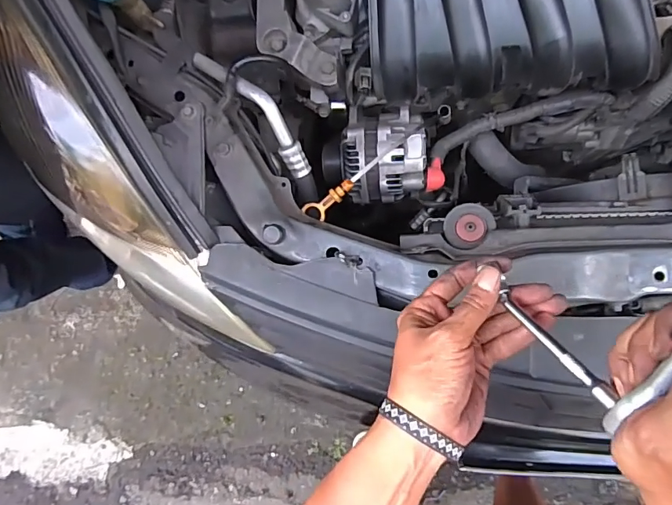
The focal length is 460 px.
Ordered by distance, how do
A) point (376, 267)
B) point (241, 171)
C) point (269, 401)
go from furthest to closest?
1. point (269, 401)
2. point (241, 171)
3. point (376, 267)

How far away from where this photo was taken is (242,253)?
49.4 cm

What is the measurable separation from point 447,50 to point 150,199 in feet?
1.152

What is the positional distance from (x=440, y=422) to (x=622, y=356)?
114mm

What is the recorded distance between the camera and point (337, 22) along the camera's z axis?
55.2 cm

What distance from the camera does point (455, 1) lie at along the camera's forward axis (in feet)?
1.521

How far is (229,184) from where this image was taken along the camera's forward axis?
0.515 metres

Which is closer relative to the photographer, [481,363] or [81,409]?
[481,363]

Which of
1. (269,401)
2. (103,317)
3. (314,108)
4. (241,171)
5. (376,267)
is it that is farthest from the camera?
(103,317)

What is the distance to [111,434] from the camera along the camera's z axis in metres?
1.347

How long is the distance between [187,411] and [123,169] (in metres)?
1.008

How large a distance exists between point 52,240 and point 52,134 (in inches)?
27.65

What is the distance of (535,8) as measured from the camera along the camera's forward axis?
0.449 meters

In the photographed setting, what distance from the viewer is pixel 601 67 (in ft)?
1.556

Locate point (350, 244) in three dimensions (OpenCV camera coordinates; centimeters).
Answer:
(1.7, -0.9, 47.0)

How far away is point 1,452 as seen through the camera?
141.9 centimetres

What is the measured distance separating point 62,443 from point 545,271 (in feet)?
4.819

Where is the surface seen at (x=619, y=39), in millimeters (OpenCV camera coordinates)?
(290, -216, 447)

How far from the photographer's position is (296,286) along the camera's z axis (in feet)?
1.589

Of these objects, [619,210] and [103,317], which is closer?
[619,210]

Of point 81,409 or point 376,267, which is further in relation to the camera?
point 81,409

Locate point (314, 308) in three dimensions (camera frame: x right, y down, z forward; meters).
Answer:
(-0.021, 0.059, 0.485)
